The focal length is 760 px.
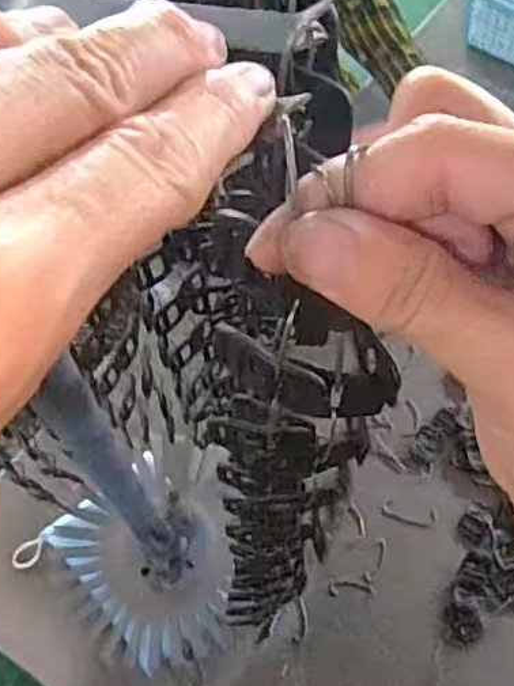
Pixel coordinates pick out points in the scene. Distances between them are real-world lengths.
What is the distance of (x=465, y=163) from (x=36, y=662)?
71.5 centimetres

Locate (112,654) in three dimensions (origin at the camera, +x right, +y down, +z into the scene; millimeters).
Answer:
(-126, 277, 695)

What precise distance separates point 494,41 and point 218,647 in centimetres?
83.6

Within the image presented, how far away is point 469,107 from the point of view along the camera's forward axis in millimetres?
155

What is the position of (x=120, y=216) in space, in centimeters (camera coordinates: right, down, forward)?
(-1.7, -1.6, 10.1)

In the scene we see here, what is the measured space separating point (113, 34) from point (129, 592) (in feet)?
2.120

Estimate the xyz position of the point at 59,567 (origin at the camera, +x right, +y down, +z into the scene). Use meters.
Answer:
(-0.183, 0.211, 0.739)

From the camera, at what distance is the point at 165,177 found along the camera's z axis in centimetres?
10.9

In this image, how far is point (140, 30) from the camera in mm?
123

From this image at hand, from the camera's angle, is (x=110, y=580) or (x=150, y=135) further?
(x=110, y=580)

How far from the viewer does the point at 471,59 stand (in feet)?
3.448

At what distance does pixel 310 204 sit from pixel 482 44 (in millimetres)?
1005

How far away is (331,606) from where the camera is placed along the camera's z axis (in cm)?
70.7

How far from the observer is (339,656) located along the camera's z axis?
0.691 meters

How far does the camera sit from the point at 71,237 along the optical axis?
0.303 ft

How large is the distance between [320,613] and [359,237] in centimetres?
62.3

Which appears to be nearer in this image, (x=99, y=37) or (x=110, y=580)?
(x=99, y=37)

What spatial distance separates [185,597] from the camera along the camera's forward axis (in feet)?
2.268

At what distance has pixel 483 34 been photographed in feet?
3.300

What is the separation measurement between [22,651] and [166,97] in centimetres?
71.6
